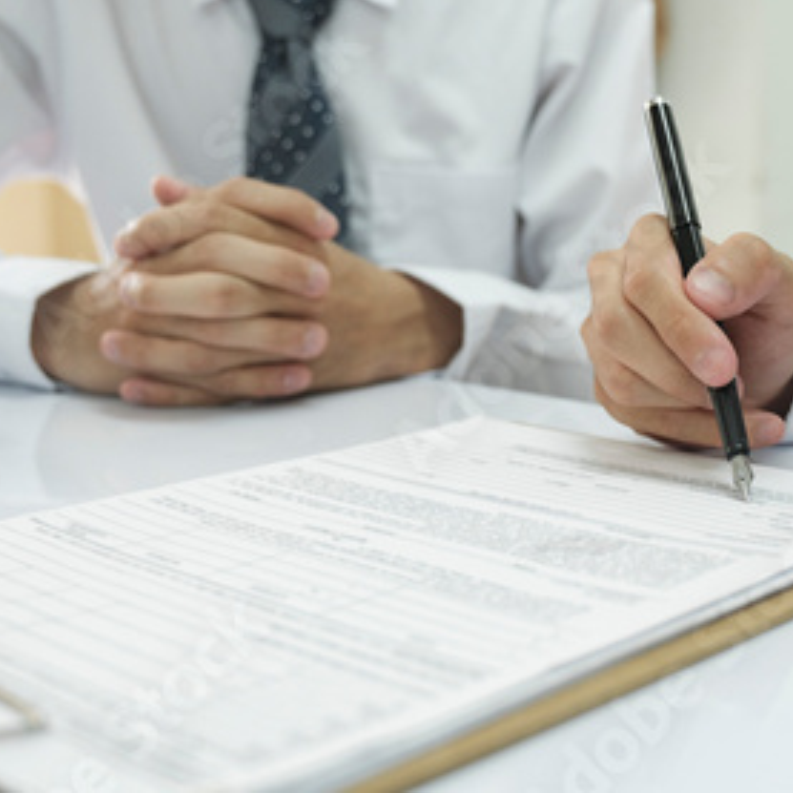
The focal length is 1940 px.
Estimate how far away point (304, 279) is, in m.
0.749
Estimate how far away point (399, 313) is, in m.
0.797
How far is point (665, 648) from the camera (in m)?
0.493
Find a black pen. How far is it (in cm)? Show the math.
Pixel: (688, 259)
Edges: (657, 98), (748, 499)
Apparent size = √((748 − 657)² + (499 − 98)²) = 411 px
Real size ≈ 13.3 cm
Distance = focal length × real size ÷ apparent size = 1940 × 13.3 ÷ 411 = 62.8 cm
